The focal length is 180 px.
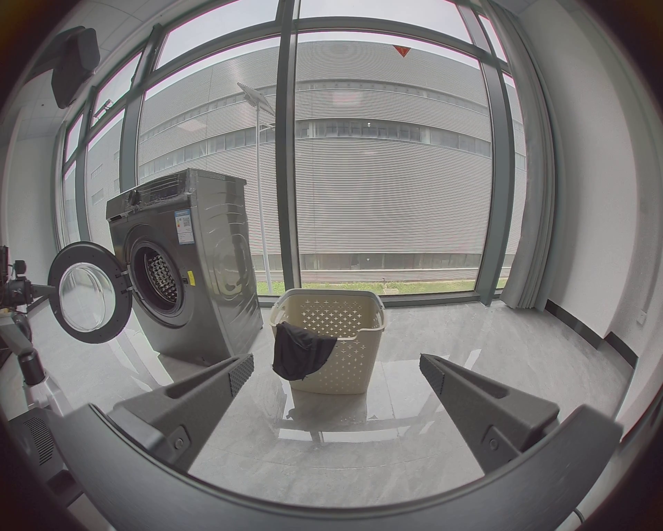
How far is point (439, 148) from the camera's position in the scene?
935 millimetres

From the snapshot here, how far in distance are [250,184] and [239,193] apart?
341mm

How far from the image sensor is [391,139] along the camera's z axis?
0.932 metres

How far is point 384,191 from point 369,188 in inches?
3.97

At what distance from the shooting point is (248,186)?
1032 mm

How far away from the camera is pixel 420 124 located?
2.903ft

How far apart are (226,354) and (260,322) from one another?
0.356 meters

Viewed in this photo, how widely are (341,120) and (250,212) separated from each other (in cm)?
80.9

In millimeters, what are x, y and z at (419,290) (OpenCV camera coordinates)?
(663, 192, 1277)

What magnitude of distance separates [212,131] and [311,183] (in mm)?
821

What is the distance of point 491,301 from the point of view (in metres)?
1.134

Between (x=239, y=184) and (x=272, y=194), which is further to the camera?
(x=272, y=194)

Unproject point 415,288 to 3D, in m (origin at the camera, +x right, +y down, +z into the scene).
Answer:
(0.632, 0.172, 1.269)

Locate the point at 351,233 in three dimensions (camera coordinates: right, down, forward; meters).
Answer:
(0.123, -0.206, 1.137)

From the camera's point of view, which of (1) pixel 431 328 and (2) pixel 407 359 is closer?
(2) pixel 407 359

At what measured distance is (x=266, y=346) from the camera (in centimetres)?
89.0

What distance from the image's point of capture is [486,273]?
1154mm

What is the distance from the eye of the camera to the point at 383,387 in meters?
0.645

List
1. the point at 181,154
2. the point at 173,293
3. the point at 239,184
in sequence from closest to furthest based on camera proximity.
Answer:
the point at 173,293
the point at 239,184
the point at 181,154

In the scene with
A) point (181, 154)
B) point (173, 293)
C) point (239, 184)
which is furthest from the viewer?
point (181, 154)

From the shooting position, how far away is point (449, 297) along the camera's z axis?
1.232 m

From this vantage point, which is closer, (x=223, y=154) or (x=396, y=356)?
(x=396, y=356)

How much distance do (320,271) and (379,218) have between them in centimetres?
52.6
